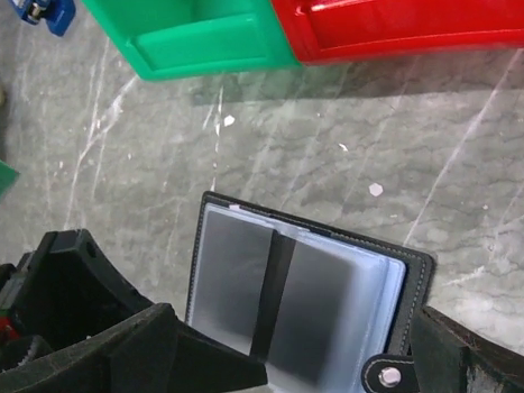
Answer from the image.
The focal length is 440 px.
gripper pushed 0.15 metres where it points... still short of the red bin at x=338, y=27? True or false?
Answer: False.
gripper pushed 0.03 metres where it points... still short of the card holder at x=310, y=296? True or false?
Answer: True.
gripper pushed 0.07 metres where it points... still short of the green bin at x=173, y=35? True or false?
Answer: True.
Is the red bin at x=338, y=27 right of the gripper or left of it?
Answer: Right.
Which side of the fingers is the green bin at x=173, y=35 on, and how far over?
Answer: 0.072 metres left.
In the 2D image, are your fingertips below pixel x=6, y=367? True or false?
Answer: False.
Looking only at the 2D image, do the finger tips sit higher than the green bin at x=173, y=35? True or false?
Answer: False.
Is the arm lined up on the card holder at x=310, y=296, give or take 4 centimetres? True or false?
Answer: False.
